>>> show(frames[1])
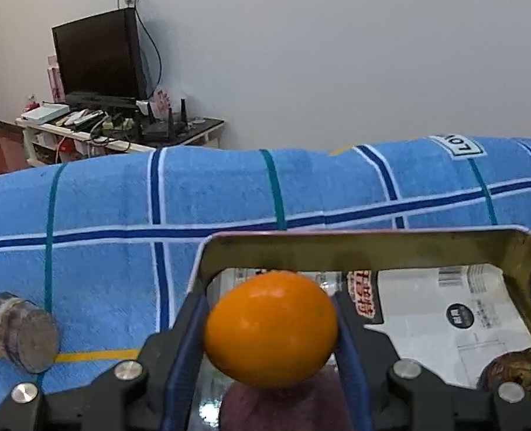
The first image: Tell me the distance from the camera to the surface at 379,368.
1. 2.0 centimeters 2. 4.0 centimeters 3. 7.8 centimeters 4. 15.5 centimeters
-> 3
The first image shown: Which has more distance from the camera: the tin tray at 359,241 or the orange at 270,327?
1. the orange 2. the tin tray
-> 2
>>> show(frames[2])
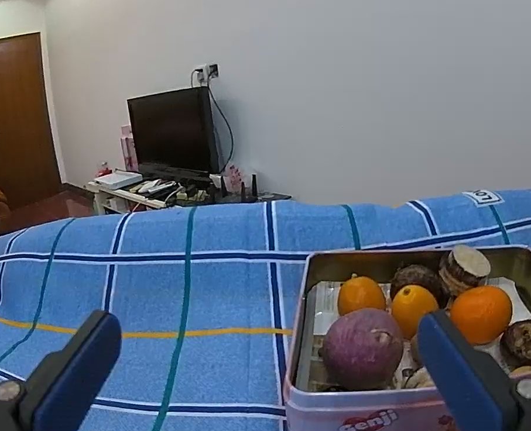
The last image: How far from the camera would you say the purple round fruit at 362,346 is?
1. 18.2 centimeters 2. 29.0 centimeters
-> 1
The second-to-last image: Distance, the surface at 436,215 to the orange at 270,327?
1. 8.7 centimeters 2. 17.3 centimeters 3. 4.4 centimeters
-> 2
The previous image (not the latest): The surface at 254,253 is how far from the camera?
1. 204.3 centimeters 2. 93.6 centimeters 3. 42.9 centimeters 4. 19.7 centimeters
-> 4
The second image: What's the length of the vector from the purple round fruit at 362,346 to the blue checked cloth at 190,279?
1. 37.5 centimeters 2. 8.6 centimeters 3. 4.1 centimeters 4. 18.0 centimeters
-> 4
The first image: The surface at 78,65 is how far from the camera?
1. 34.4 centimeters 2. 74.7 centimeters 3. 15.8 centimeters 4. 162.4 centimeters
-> 4
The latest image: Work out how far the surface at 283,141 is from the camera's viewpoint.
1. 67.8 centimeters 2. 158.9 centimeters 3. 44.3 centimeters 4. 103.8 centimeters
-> 2
